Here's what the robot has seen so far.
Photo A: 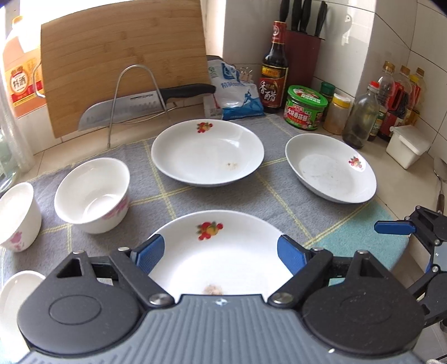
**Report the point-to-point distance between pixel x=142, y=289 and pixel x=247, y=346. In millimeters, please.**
about 43 mm

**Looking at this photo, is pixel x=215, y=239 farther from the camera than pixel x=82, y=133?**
no

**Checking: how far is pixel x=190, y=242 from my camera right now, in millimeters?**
about 230 mm

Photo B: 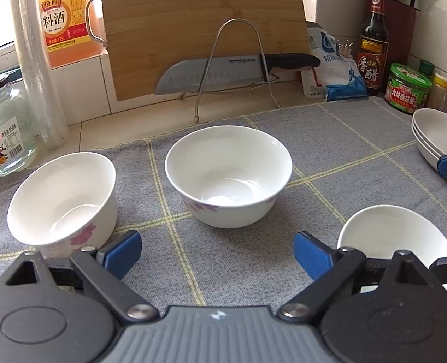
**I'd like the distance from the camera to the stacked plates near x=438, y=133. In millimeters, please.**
about 353 mm

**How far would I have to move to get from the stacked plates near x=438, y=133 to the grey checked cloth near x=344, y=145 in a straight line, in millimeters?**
about 224 mm

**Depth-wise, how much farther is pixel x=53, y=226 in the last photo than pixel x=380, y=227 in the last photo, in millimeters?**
about 31 mm

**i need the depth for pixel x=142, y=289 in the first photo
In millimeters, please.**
about 65 mm

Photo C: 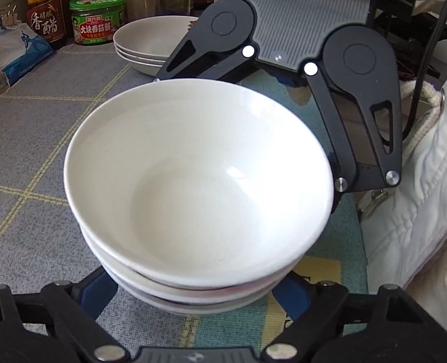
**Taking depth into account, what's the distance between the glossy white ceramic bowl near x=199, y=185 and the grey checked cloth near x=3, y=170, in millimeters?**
about 202 mm

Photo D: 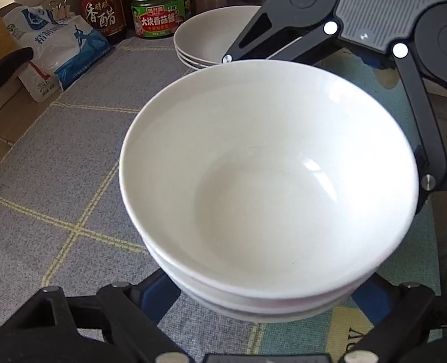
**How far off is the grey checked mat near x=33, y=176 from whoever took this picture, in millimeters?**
about 284 mm

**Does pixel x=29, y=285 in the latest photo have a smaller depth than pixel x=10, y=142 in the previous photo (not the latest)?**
yes

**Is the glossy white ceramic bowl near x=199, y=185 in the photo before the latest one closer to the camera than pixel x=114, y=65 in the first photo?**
yes

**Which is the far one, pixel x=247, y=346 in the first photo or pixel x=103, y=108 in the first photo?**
pixel x=103, y=108 in the first photo

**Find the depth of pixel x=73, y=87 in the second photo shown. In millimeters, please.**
about 364 mm

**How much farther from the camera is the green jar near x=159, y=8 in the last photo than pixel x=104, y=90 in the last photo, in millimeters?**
about 58 mm

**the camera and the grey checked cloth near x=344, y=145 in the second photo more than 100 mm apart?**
yes

